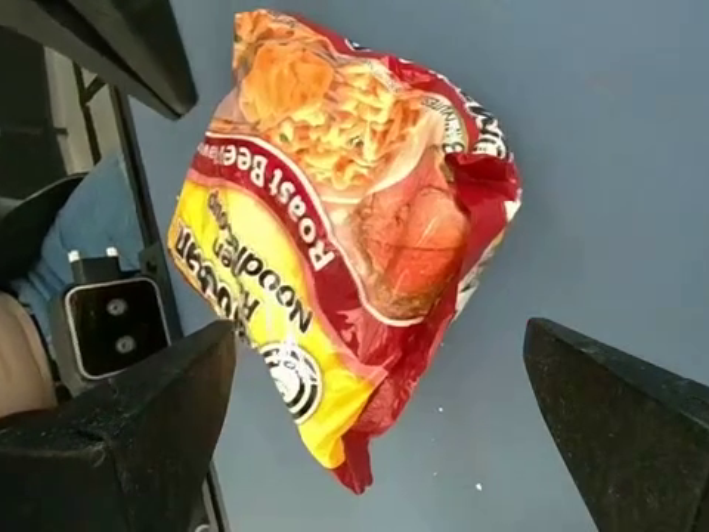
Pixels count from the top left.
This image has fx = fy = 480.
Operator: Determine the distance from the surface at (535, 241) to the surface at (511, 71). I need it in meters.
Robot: 0.048 m
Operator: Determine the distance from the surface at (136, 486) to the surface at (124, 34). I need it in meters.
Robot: 0.144 m
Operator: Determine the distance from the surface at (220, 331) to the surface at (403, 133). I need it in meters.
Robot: 0.067 m
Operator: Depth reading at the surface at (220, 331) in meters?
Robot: 0.098 m
